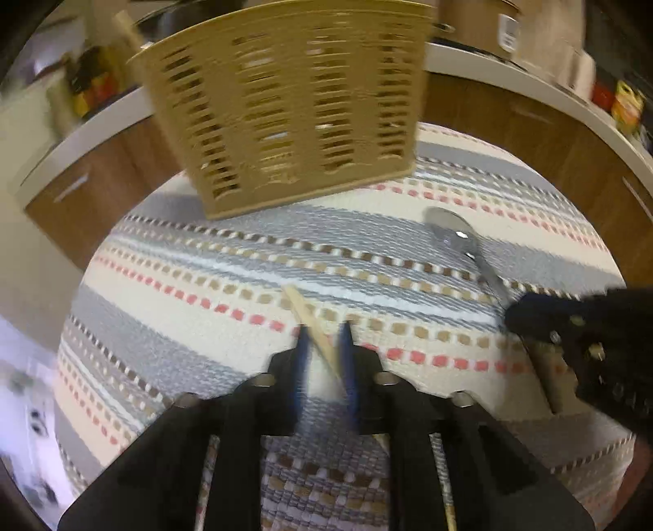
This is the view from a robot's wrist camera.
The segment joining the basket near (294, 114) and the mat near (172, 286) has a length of 142 mm.
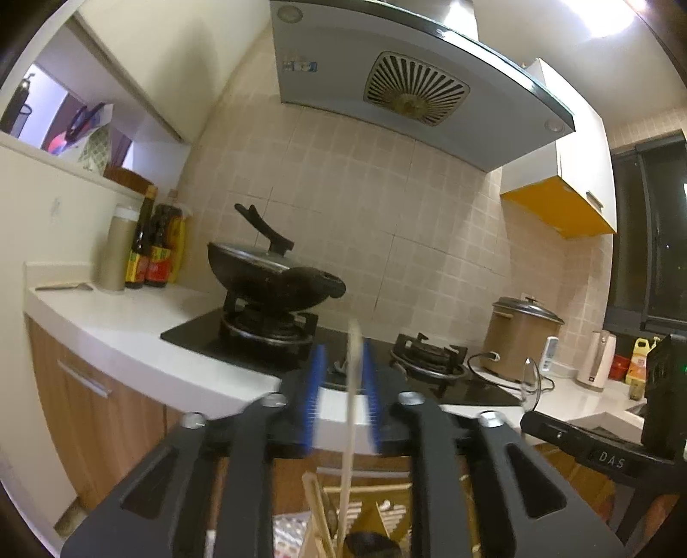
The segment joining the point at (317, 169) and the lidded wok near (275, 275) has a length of 560 mm.
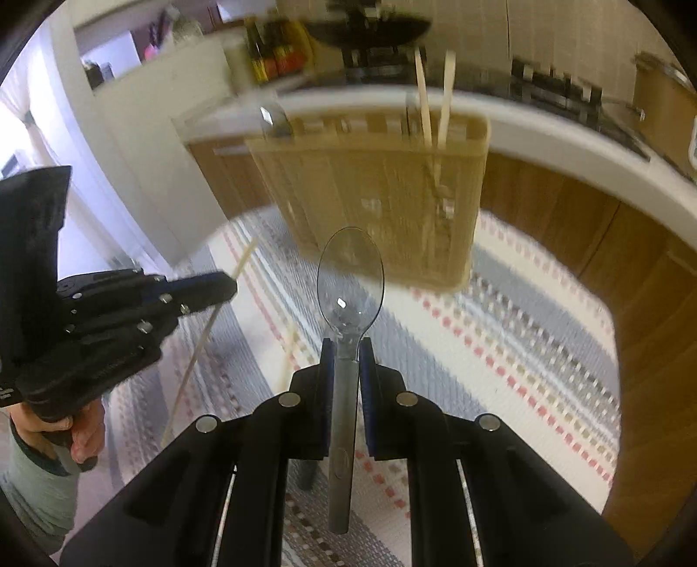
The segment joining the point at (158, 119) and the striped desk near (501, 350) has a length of 873 mm.
